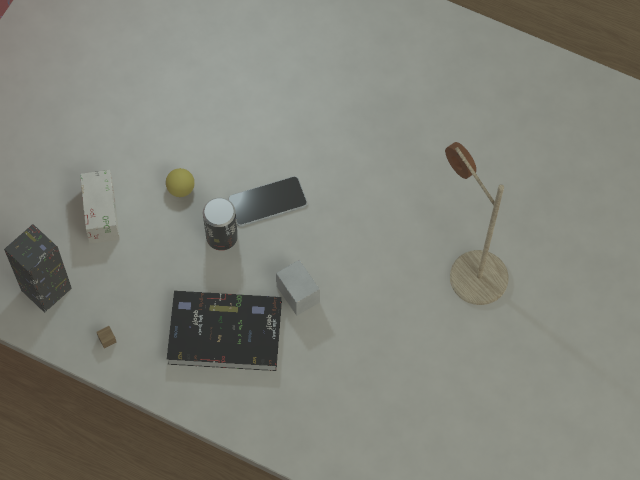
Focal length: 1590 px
**Question:** Work out how far the box near <99, 206> is from the block near <106, 336>.
A. 0.05 meters
B. 0.16 meters
C. 0.27 meters
D. 0.09 meters
**Answer:** C

**Question:** Tell me the distance between the ball near <180, 182> and the surface at <381, 423>.
A. 0.45 meters
B. 0.65 meters
**Answer:** B

**Question:** Ranking the surface at <99, 395> and the ball near <180, 182> by distance from the camera, which comes out farther?
A. the surface at <99, 395>
B. the ball near <180, 182>
**Answer:** A

**Question:** I want to know how far the surface at <186, 182> is from the surface at <351, 313>.
A. 1.01 meters
B. 0.44 meters
C. 0.67 meters
**Answer:** B

**Question:** I'd like the distance from the camera to the surface at <381, 423>.
A. 4.70 meters
B. 2.09 meters
C. 1.39 meters
D. 3.13 meters
**Answer:** D

**Question:** What distance separates the block near <106, 336> from the camera?
A. 1.71 meters
B. 3.18 meters
**Answer:** B

**Question:** If I'm looking through this camera, how far away is the box near <99, 206>?
A. 3.25 meters
B. 1.20 meters
C. 0.73 meters
D. 1.98 meters
**Answer:** A

